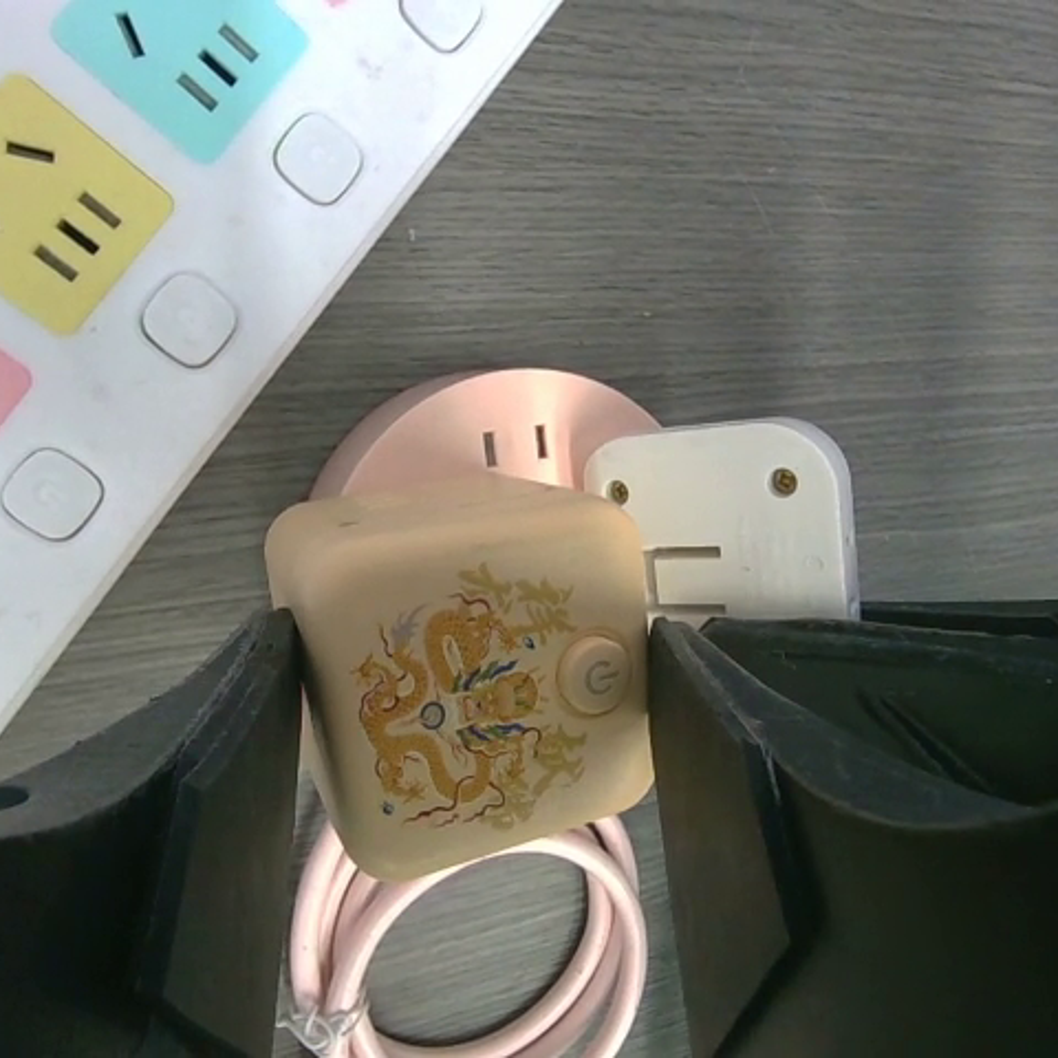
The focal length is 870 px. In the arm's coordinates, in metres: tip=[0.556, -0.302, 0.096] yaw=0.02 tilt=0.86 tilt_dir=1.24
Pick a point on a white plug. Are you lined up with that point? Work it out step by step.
White plug: pixel (741, 505)
Where the gripper would land if it went straight down: (481, 639)
Error right in the picture ≈ 0.061 m
Error up in the picture ≈ 0.022 m
Picture right, in the arm's axes = (cos(yaw), sin(yaw)) = (cos(0.02), sin(0.02)) = (1.000, 0.020)
Picture up, in the arm's axes = (-sin(yaw), cos(yaw)) = (-0.020, 1.000)
Move = error right × picture right + error up × picture up = 0.061 × (1.000, 0.020) + 0.022 × (-0.020, 1.000) = (0.061, 0.023) m
Goal = tip + move = (0.556, -0.302) + (0.061, 0.023) = (0.617, -0.279) m
Distance to move = √(0.061² + 0.023²) = 0.065 m
Lined up (within 0.02 m)? 0.065 ≥ 0.02, so no
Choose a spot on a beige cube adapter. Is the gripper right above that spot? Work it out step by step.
Beige cube adapter: pixel (470, 607)
Where the gripper would land if it went straight down: (481, 639)
Error right in the picture ≈ -0.008 m
Error up in the picture ≈ 0.009 m
Picture right, in the arm's axes = (cos(yaw), sin(yaw)) = (cos(0.02), sin(0.02)) = (1.000, 0.020)
Picture up, in the arm's axes = (-sin(yaw), cos(yaw)) = (-0.020, 1.000)
Move = error right × picture right + error up × picture up = -0.008 × (1.000, 0.020) + 0.009 × (-0.020, 1.000) = (-0.008, 0.009) m
Goal = tip + move = (0.556, -0.302) + (-0.008, 0.009) = (0.548, -0.293) m
Distance to move = √((-0.008)² + 0.009²) = 0.012 m
Lined up (within 0.02 m)? 0.012 < 0.02, so yes
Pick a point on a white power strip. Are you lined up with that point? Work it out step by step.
White power strip: pixel (65, 254)
Where the gripper would land if it went straight down: (481, 639)
Error right in the picture ≈ -0.066 m
Error up in the picture ≈ 0.068 m
Picture right, in the arm's axes = (cos(yaw), sin(yaw)) = (cos(0.02), sin(0.02)) = (1.000, 0.020)
Picture up, in the arm's axes = (-sin(yaw), cos(yaw)) = (-0.020, 1.000)
Move = error right × picture right + error up × picture up = -0.066 × (1.000, 0.020) + 0.068 × (-0.020, 1.000) = (-0.067, 0.067) m
Goal = tip + move = (0.556, -0.302) + (-0.067, 0.067) = (0.489, -0.235) m
Distance to move = √((-0.067)² + 0.067²) = 0.095 m
Lined up (within 0.02 m)? 0.095 ≥ 0.02, so no
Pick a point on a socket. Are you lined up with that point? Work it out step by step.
Socket: pixel (25, 199)
Where the gripper would land if it went straight down: (481, 639)
Error right in the picture ≈ -0.071 m
Error up in the picture ≈ 0.077 m
Picture right, in the arm's axes = (cos(yaw), sin(yaw)) = (cos(0.02), sin(0.02)) = (1.000, 0.020)
Picture up, in the arm's axes = (-sin(yaw), cos(yaw)) = (-0.020, 1.000)
Move = error right × picture right + error up × picture up = -0.071 × (1.000, 0.020) + 0.077 × (-0.020, 1.000) = (-0.073, 0.076) m
Goal = tip + move = (0.556, -0.302) + (-0.073, 0.076) = (0.483, -0.226) m
Distance to move = √((-0.073)² + 0.076²) = 0.105 m
Lined up (within 0.02 m)? 0.105 ≥ 0.02, so no
